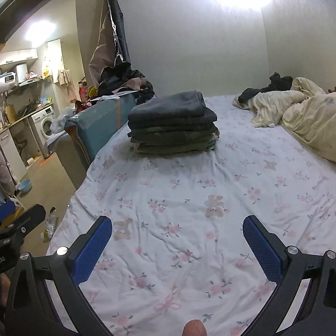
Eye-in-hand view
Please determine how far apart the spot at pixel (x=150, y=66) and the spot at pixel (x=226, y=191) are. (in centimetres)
155 centimetres
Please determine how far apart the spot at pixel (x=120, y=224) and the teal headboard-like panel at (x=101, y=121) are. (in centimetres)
54 centimetres
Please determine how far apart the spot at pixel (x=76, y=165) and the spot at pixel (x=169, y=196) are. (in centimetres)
76 centimetres
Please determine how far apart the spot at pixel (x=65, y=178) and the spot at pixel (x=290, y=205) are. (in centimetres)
186 centimetres
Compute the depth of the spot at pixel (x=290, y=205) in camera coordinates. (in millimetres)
305 millimetres
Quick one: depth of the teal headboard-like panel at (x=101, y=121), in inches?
28 inches
